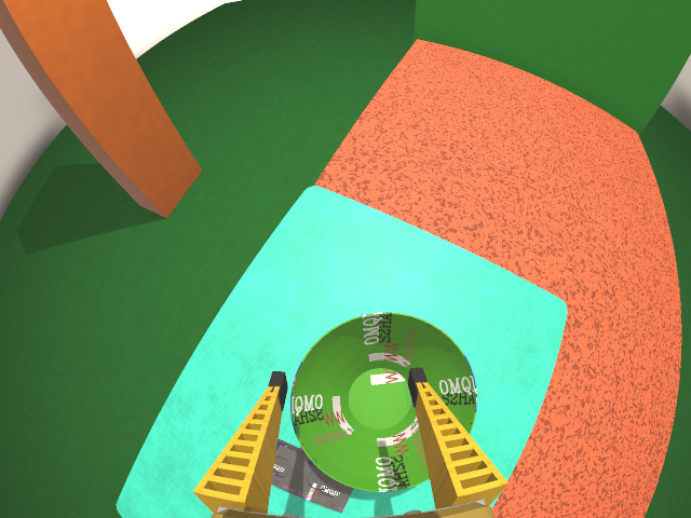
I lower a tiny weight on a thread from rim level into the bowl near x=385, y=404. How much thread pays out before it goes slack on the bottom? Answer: 77 mm.
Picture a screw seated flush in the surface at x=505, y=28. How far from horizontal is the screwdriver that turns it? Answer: 0°.
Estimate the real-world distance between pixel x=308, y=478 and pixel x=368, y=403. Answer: 102 mm.
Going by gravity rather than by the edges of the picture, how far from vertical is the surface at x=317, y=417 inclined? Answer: 27°.
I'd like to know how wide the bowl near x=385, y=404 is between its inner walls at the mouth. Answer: 144 mm.
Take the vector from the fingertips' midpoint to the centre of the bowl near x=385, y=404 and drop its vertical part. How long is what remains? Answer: 31 mm.
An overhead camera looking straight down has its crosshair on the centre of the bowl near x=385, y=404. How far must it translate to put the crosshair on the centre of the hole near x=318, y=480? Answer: 105 mm.
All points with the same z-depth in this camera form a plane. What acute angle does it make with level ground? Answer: 25°.
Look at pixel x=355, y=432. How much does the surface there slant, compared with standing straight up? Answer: 32°.
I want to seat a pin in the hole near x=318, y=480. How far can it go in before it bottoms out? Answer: 4 mm.
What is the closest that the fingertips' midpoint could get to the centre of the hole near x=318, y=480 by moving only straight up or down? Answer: 111 mm.
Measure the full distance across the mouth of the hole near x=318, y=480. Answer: 24 mm.
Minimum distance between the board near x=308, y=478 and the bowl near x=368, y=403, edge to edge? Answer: 34 mm.
